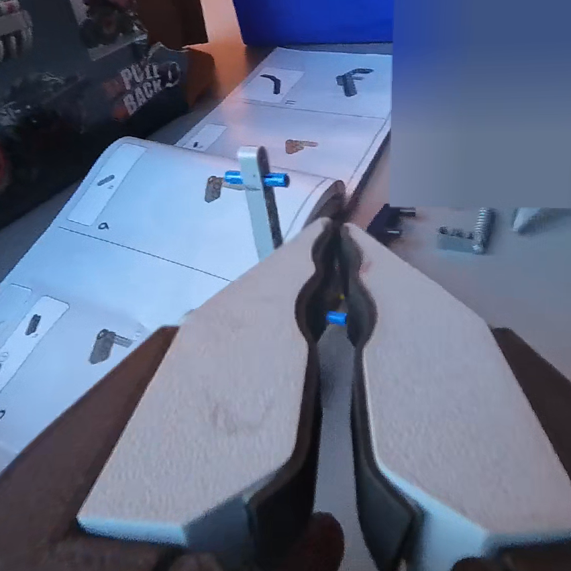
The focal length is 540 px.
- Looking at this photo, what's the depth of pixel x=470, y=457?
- Around 7.1 centimetres.
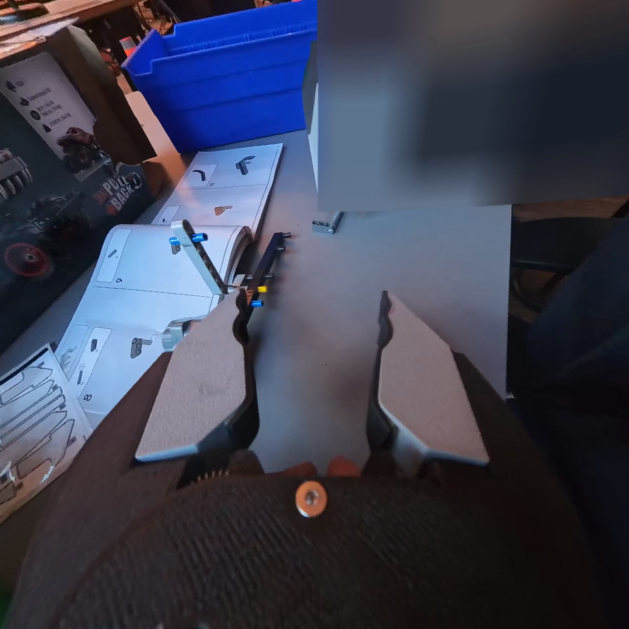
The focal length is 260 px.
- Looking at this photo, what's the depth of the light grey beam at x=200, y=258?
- Around 16.5 centimetres.
